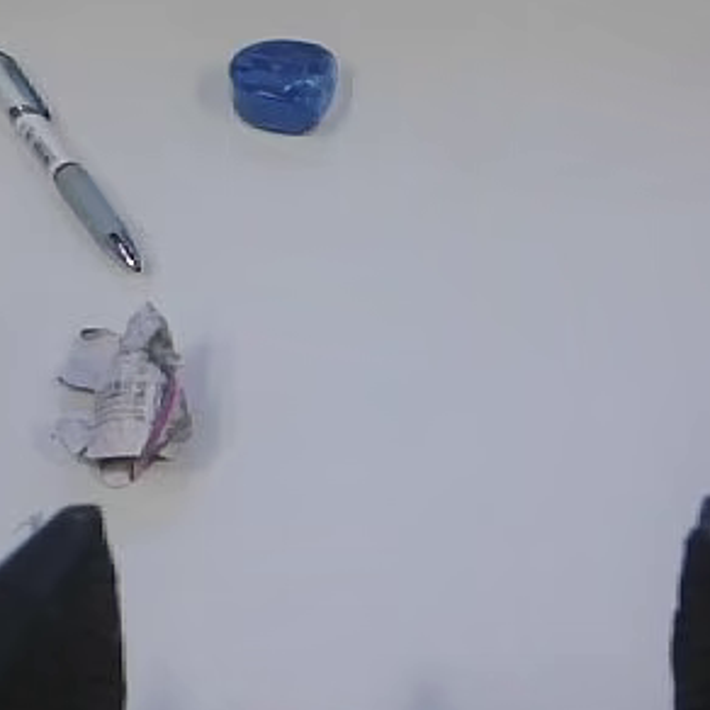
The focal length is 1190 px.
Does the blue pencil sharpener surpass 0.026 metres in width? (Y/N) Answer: Y.
